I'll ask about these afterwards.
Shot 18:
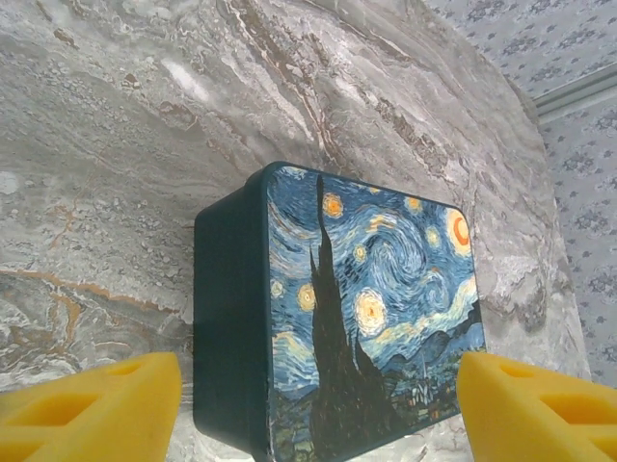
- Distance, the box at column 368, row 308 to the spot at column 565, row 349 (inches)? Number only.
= 20.9
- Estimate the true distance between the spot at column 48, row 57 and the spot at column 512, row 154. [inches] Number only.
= 23.3
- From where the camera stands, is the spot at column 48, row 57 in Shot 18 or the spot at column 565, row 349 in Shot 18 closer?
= spot at column 48, row 57 in Shot 18
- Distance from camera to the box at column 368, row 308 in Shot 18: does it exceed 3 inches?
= Yes.
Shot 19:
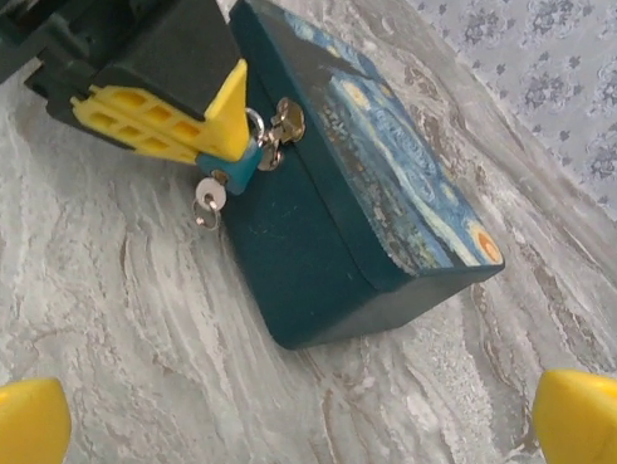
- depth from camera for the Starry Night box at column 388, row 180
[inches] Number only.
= 9.0
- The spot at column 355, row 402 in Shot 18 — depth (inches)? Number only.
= 6.5
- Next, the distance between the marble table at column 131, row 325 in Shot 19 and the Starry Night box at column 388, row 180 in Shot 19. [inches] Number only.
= 5.5
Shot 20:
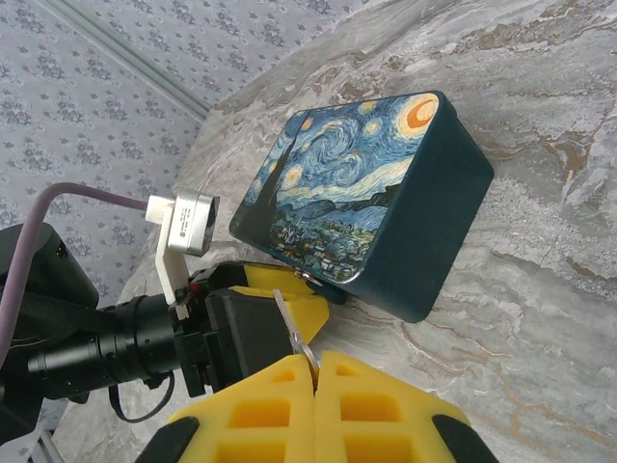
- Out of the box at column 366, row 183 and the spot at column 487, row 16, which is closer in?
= box at column 366, row 183
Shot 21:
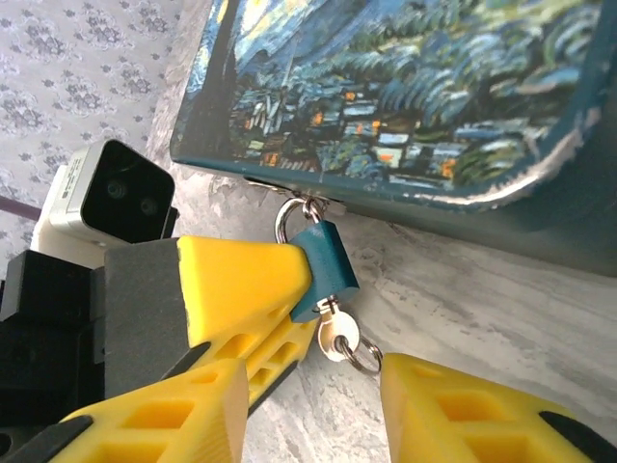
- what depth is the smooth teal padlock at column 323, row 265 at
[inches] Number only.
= 4.6
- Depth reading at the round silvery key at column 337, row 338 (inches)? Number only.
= 4.4
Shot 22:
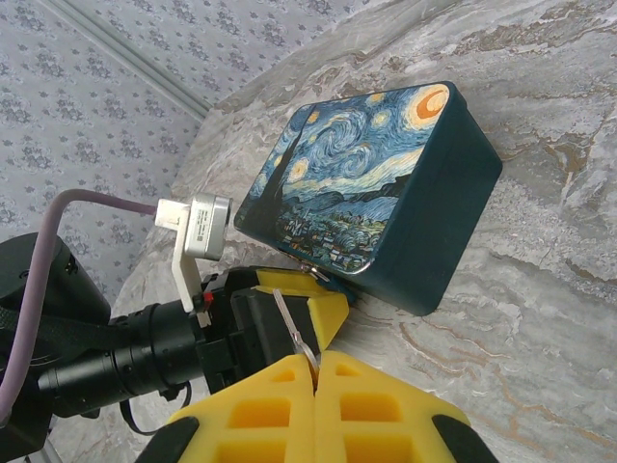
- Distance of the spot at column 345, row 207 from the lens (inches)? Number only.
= 8.7
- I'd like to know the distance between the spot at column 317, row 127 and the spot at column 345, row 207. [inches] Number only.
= 3.8
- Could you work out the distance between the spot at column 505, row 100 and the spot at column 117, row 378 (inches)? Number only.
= 12.6
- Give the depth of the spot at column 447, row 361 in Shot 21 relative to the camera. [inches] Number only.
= 5.1
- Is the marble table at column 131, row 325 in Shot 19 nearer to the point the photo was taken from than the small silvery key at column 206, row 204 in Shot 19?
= No.
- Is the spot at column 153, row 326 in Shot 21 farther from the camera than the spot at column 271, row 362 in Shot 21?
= No.
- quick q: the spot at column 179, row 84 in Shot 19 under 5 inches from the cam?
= No.
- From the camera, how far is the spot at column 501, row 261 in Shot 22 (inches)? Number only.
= 8.9
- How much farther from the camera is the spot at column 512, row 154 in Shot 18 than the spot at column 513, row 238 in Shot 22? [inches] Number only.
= 13.7
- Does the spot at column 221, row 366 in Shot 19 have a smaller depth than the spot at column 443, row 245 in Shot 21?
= No.
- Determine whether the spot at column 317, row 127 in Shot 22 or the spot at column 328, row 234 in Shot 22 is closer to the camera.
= spot at column 328, row 234 in Shot 22
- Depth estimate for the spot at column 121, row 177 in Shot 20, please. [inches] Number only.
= 30.9
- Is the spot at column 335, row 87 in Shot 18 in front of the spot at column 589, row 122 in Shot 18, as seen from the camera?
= Yes.
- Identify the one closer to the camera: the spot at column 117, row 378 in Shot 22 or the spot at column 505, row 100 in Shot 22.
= spot at column 117, row 378 in Shot 22
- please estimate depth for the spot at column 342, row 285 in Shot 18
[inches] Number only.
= 6.9
